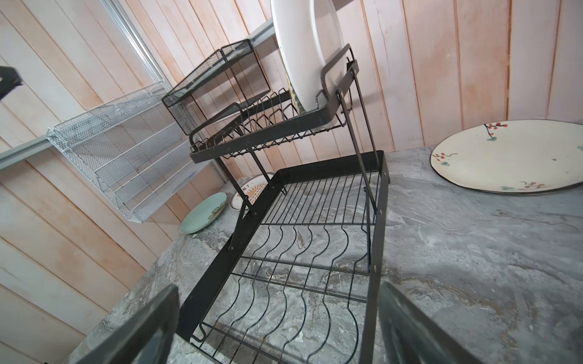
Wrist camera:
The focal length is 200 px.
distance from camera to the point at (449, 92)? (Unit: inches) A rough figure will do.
~17 in.

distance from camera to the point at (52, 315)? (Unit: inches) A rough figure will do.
~21 in.

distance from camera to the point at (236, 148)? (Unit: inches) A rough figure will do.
~12 in.

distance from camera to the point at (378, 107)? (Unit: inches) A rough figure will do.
~20 in.

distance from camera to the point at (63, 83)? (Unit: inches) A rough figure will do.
~23 in.

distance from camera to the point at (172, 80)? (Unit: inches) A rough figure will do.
~31 in.

